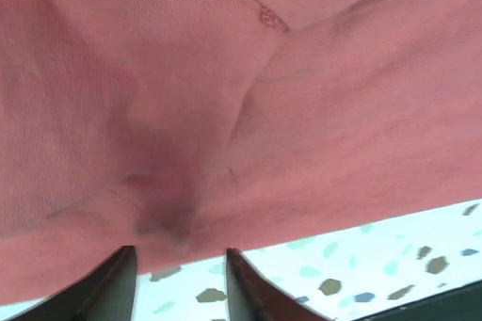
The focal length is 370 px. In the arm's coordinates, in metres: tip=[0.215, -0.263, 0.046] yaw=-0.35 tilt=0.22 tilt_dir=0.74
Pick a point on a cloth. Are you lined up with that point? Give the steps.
Cloth: at (182, 111)
Going straight down, the gripper lands at: (176, 219)
Offset right in the picture ≈ 0.004 m
Offset up in the picture ≈ 0.051 m
Picture right, in the arm's axes = (cos(yaw), sin(yaw)) = (cos(-0.35), sin(-0.35)) = (0.939, -0.343)
Picture up, in the arm's axes = (-sin(yaw), cos(yaw)) = (0.343, 0.939)
Move = offset right · picture right + offset up · picture up = 0.004 · (0.939, -0.343) + 0.051 · (0.343, 0.939) = (0.021, 0.047) m
New position = tip + move = (0.215, -0.263) + (0.021, 0.047) = (0.236, -0.216) m
Length of the move = √(0.021² + 0.047²) = 0.051 m
Lined up (within 0.02 m)? 0.051 ≥ 0.02, so no
